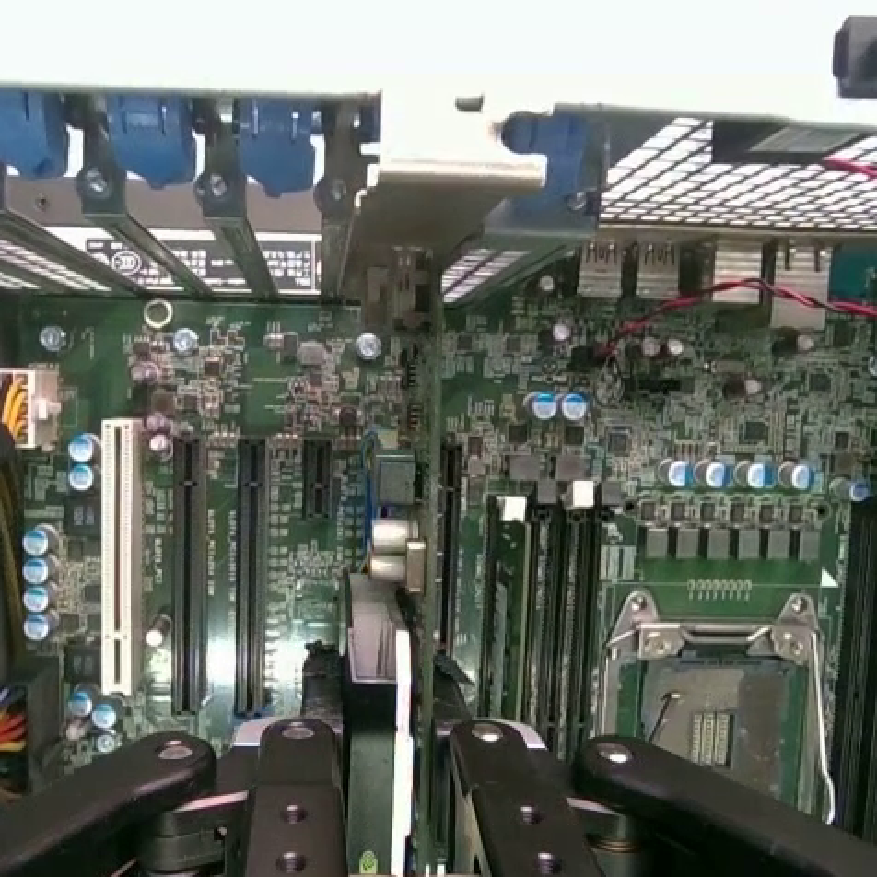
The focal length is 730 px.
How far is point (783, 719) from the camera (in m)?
0.245
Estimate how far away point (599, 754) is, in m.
0.100
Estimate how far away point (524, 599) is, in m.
0.238
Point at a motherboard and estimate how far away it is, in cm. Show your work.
Location: (654, 487)
Endpoints: (26, 498), (850, 555)
Apparent span = √((850 - 26)² + (555 - 498)²) = 826 px
True span ≈ 27.4 cm
Depth = focal length · true span / apparent span = 730 · 27.4 / 826 = 24.2 cm
